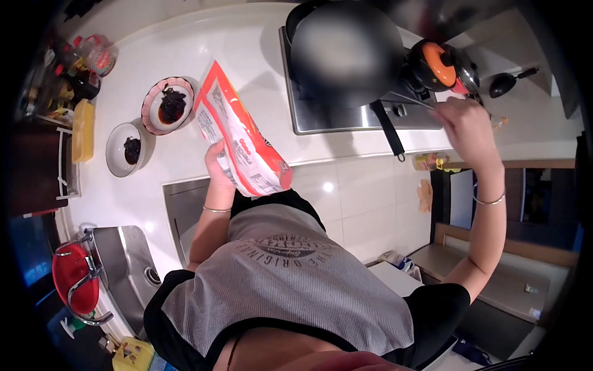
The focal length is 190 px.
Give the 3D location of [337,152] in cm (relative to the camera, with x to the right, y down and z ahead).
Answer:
(11.7, -8.1, 56.7)

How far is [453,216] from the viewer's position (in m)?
2.045

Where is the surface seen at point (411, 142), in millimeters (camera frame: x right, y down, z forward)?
(451, -147, 659)

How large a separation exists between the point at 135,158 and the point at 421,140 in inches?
40.56

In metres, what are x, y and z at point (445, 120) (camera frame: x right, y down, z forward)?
(0.203, -0.081, 0.195)

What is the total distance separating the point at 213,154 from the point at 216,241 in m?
0.176

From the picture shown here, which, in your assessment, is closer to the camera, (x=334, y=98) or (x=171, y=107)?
(x=171, y=107)

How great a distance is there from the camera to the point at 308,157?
548 mm

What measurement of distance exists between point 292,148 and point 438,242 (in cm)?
231.6

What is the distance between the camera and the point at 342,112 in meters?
0.712

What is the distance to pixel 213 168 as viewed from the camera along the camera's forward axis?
331 mm

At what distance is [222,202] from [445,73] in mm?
848

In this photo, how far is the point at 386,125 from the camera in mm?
403

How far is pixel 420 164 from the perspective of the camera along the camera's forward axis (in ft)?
5.367

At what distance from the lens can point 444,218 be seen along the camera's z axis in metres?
1.870

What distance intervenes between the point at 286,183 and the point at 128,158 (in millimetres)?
490

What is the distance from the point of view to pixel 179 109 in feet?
1.437

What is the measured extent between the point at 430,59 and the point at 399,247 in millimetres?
1762

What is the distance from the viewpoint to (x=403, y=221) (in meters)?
1.661
